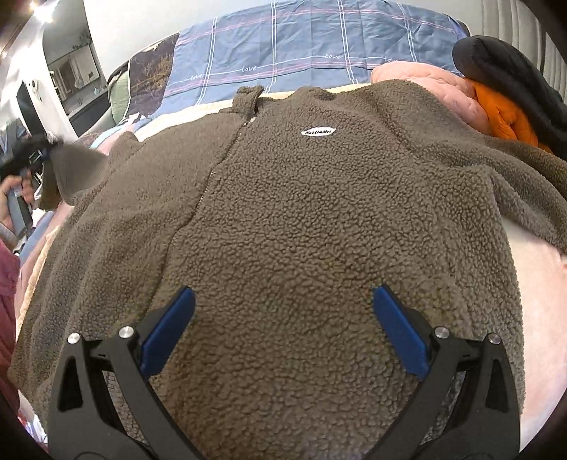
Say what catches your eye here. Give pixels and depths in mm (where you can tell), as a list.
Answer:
- sleeve (76, 166)
- fleece (301, 219): 151 mm

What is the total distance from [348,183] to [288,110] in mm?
191

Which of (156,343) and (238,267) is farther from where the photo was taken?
(238,267)

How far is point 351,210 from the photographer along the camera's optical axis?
14.5 cm

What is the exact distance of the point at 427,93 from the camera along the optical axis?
0.208 m

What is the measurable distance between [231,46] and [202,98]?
1.028ft

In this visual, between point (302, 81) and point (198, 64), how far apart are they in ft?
1.749

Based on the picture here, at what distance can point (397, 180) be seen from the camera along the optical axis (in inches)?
6.23

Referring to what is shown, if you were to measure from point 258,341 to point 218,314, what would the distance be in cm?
2.9

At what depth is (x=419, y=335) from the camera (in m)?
0.061

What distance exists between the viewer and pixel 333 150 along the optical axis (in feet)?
0.668

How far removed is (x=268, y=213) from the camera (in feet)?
0.534

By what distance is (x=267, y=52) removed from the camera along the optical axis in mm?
720

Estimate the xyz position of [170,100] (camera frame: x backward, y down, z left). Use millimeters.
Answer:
(-776, -571, 521)

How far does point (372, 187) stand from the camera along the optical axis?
159mm

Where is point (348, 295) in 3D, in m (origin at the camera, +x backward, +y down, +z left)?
(-0.104, 0.036, -0.033)

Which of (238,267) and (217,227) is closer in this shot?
(238,267)

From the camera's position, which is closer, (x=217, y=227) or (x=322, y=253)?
(x=322, y=253)
